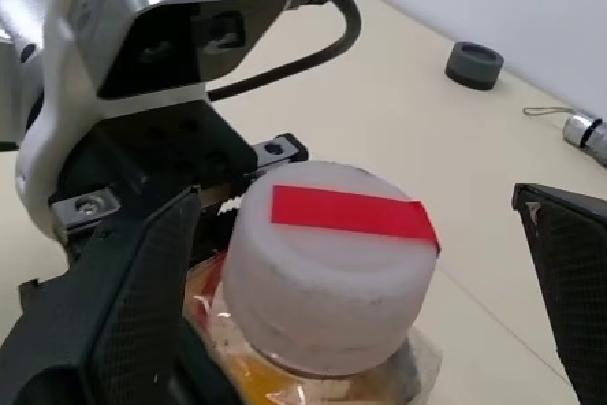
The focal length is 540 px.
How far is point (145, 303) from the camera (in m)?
0.074
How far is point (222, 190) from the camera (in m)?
0.154
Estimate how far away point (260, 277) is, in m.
0.101
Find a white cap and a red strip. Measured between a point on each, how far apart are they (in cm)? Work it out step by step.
White cap: pixel (327, 300), depth ≈ 9.6 cm
Red strip: pixel (297, 205), depth ≈ 10.9 cm
Gap across the image ≈ 1.6 cm
Depth gap = 10.9 − 9.6 = 1.3 cm
Distance = √(gap across the image² + depth gap²) = √(1.6² + 1.3²) = 2.1 cm
